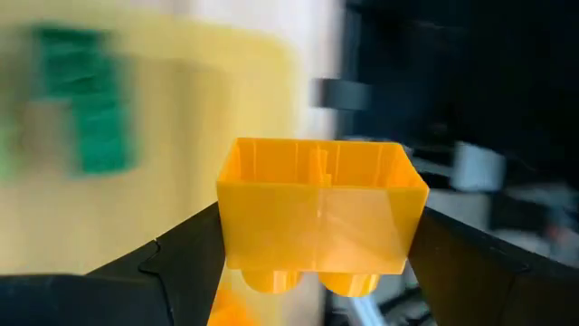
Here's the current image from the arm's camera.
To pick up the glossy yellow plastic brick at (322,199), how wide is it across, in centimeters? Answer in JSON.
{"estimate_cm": 6.2}
